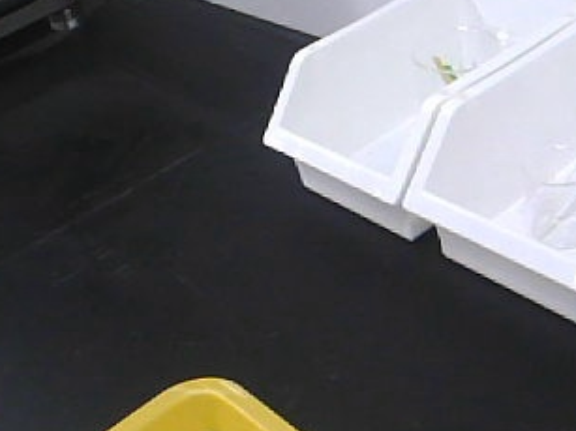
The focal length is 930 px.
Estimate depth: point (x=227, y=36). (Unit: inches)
The camera is 42.8in from point (x=227, y=36).
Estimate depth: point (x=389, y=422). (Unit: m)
0.570m, roughly.
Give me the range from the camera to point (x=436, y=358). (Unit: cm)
It's 60.8cm away.
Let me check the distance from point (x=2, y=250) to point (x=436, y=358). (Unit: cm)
40.2cm
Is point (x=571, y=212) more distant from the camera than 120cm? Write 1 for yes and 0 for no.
0
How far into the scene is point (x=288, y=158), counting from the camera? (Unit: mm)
It's about 842mm away.
